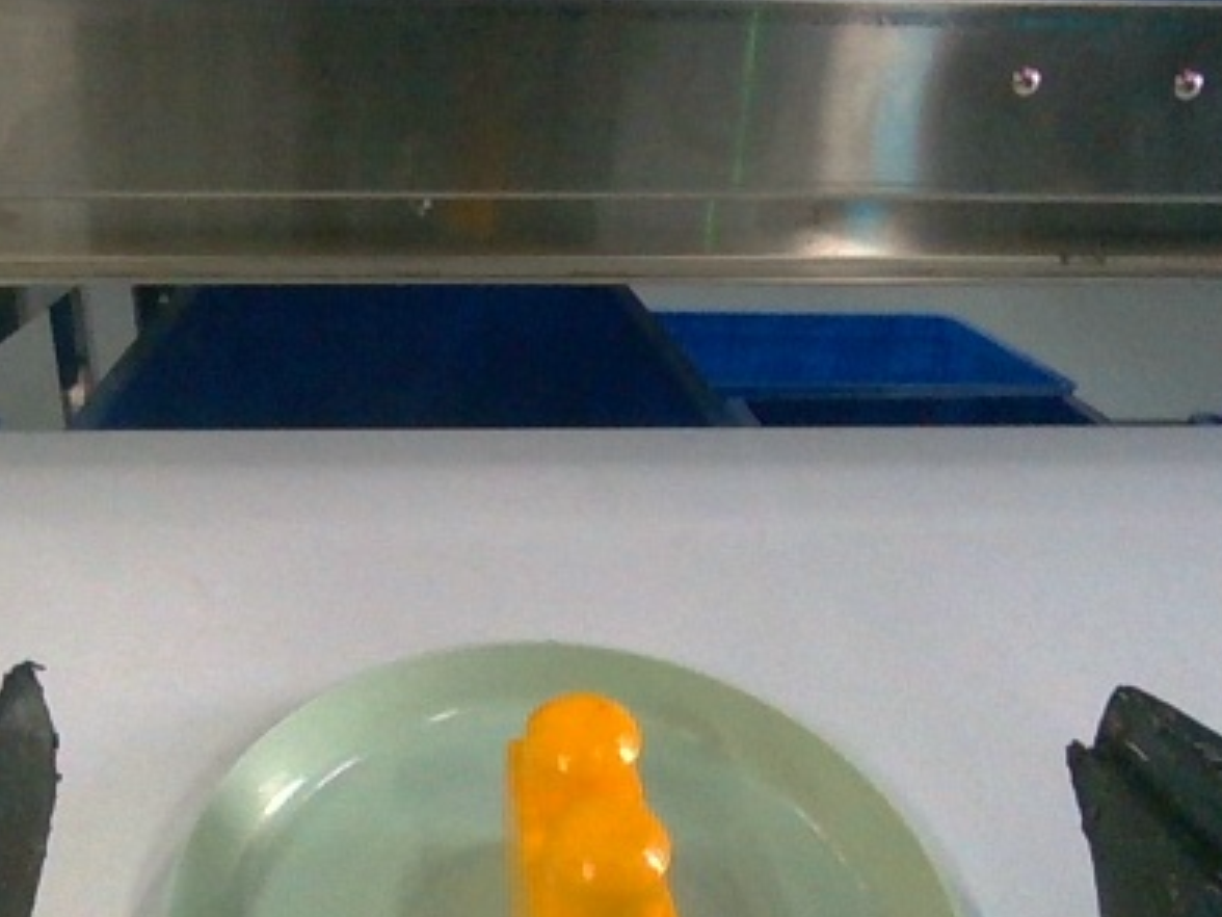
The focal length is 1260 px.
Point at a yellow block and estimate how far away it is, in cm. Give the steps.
Location: (593, 881)
Edges: (512, 885), (667, 868)
Apparent span = sqrt((667 - 512)^2 + (885 - 868)^2) = 156 px
Actual span: about 3.4 cm
Depth = focal length * actual span / apparent span = 1260 * 3.4 / 156 = 27.5 cm
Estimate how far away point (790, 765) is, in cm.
34.0
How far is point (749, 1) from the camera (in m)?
0.408
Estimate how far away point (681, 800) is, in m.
0.340
